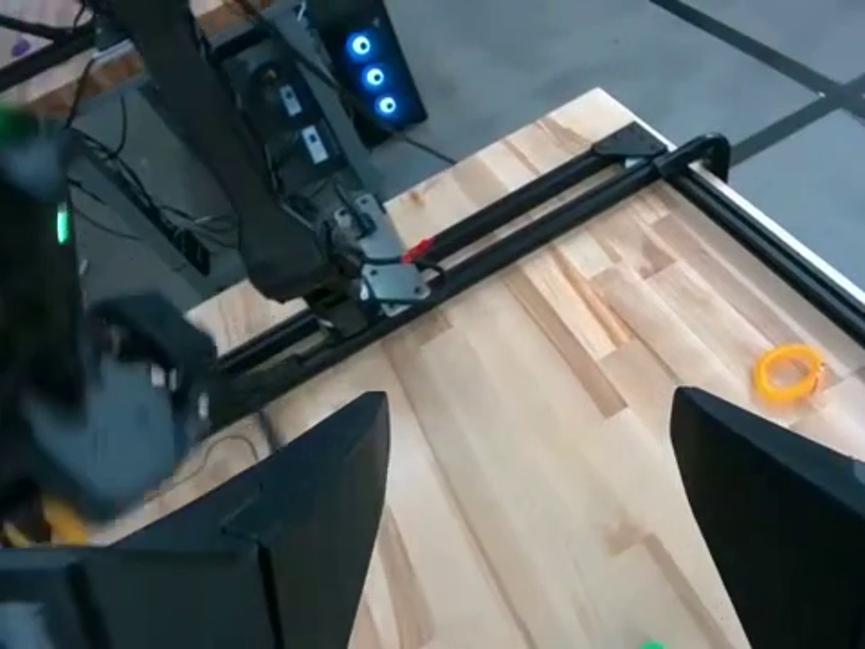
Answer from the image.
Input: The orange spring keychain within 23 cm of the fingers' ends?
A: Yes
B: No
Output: B
